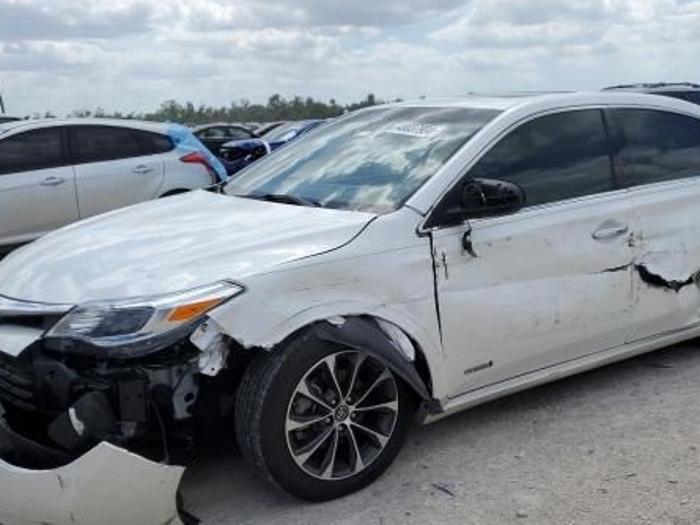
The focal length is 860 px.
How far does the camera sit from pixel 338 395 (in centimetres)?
342

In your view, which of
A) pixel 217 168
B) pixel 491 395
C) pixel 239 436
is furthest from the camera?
pixel 217 168

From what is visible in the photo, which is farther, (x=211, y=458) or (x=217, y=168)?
(x=217, y=168)

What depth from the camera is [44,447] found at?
3.07m

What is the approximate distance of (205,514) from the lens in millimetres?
3522

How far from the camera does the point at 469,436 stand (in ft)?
13.8

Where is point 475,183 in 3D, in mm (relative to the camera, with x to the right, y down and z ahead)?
(552, -348, 3778)

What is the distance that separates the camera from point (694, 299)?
476cm

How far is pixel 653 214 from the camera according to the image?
14.7 feet

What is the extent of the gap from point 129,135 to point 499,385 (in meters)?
7.01

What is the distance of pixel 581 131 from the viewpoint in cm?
440

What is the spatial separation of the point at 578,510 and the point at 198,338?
165cm

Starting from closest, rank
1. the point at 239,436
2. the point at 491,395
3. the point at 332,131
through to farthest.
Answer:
the point at 239,436 < the point at 491,395 < the point at 332,131

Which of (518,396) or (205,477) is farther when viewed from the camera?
(518,396)

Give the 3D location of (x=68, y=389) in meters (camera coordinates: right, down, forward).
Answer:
(-1.00, 0.45, 3.09)

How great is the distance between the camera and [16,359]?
325 centimetres

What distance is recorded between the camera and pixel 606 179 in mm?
4394

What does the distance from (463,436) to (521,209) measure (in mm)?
1144

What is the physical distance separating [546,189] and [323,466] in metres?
1.74

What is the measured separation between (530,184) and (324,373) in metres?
1.46

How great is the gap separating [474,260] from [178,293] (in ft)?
4.41

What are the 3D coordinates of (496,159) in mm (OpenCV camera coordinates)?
(683, -480, 4020)

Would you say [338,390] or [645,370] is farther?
[645,370]
